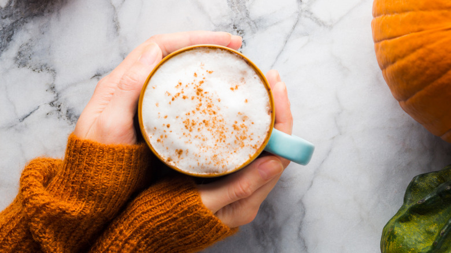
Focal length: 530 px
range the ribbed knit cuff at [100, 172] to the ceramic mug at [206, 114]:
0.094 m.
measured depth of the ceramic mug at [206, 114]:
0.362 m.
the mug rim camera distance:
0.361 m.
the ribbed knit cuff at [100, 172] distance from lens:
0.391 m.
